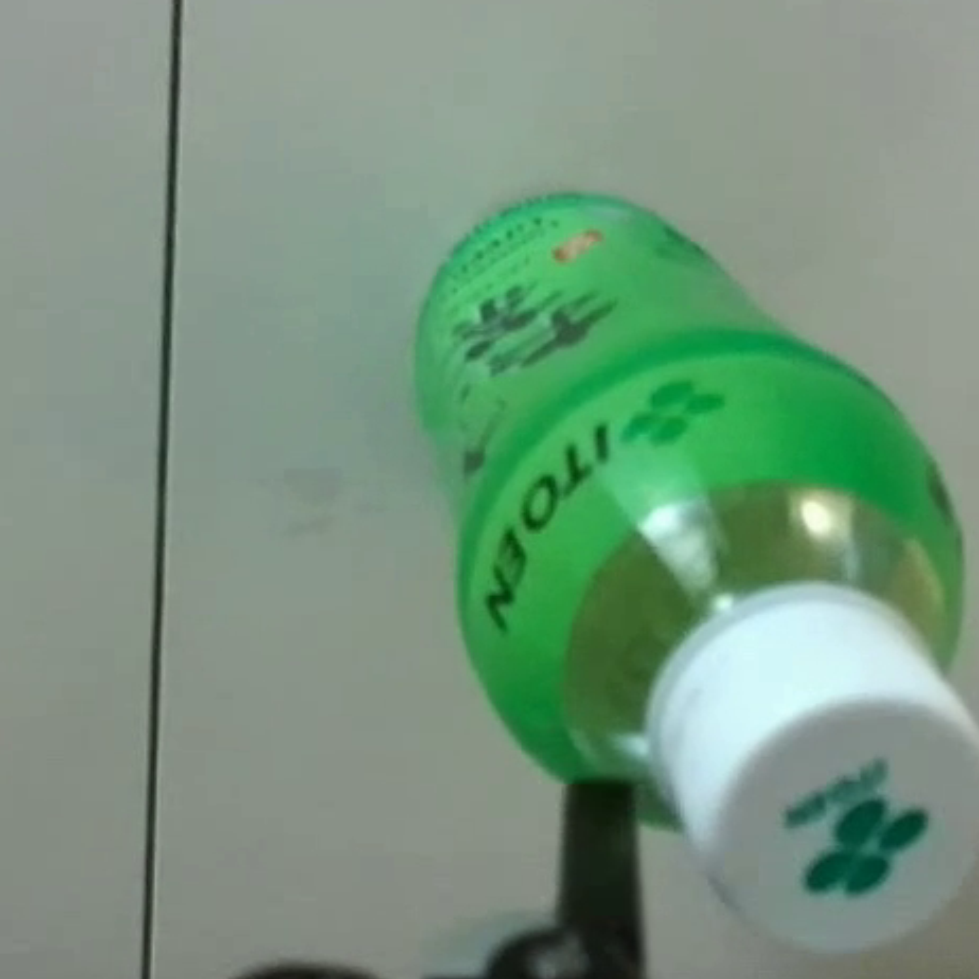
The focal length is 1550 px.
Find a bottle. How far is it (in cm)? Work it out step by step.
Pixel: (706, 515)
Endpoints: (547, 770), (859, 374)
Apparent size = sqrt((859 - 547)^2 + (770 - 374)^2) = 504 px
Real size: about 6.4 cm
Distance from the camera = focal length * real size / apparent size = 1550 * 6.4 / 504 = 19.7 cm
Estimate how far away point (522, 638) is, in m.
0.195
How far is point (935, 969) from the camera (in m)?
0.427
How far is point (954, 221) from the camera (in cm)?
34.1
